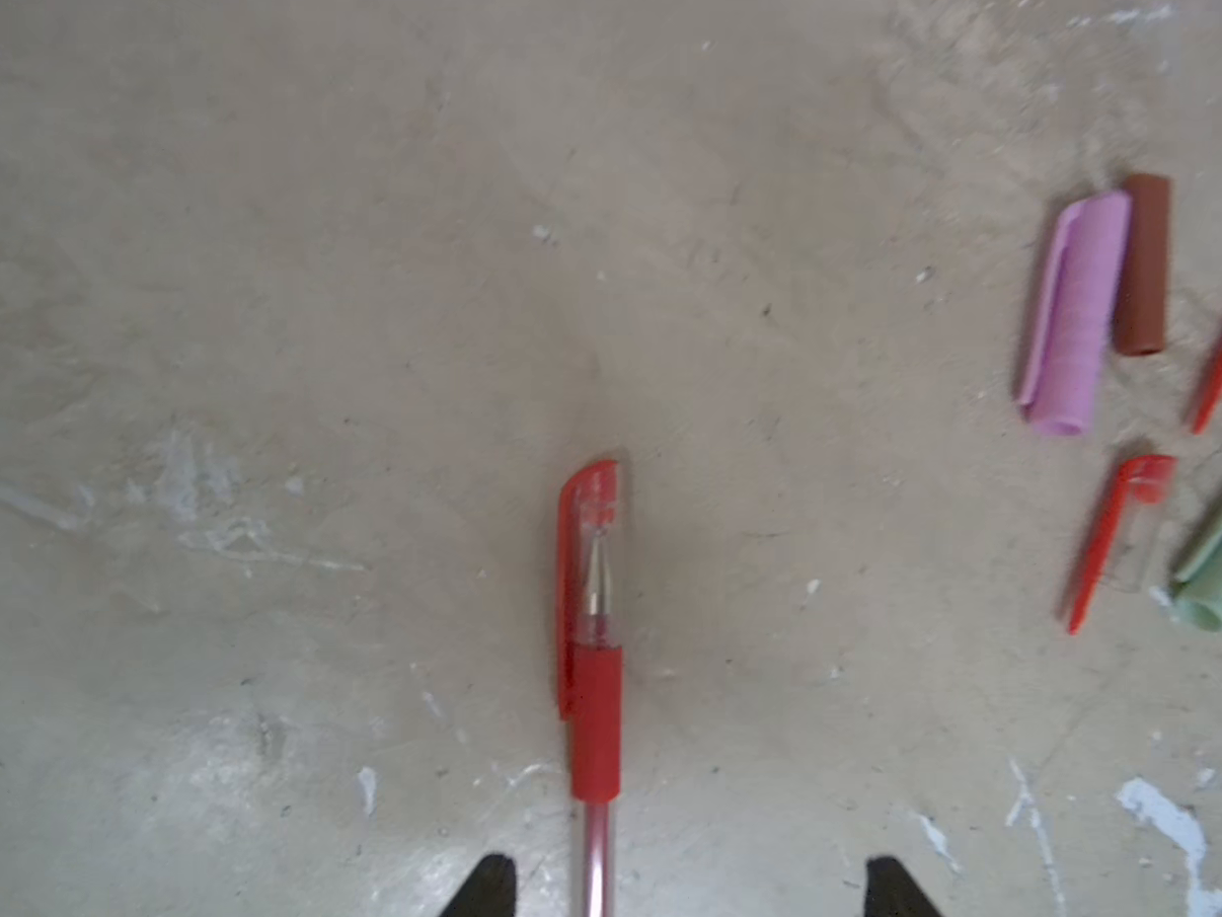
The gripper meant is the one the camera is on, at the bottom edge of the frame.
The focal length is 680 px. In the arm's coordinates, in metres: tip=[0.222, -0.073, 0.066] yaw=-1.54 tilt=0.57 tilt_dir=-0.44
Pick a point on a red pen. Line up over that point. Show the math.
Red pen: at (588, 503)
Where the gripper would land: (625, 781)
Gap right in the picture ≈ -0.007 m
Gap up in the picture ≈ 0.054 m
Picture right, in the arm's axes = (cos(yaw), sin(yaw)) = (cos(-1.54), sin(-1.54)) = (0.031, -1.000)
Picture up, in the arm's axes = (-sin(yaw), cos(yaw)) = (1.000, 0.031)
Move = gap right × picture right + gap up × picture up = -0.007 × (0.031, -1.000) + 0.054 × (1.000, 0.031) = (0.054, 0.009) m
Target = tip + move = (0.222, -0.073) + (0.054, 0.009) = (0.276, -0.064) m
Distance to move = √(0.054² + 0.009²) = 0.055 m
Lined up before moving (within 0.02 m)? 0.055 ≥ 0.02, so no
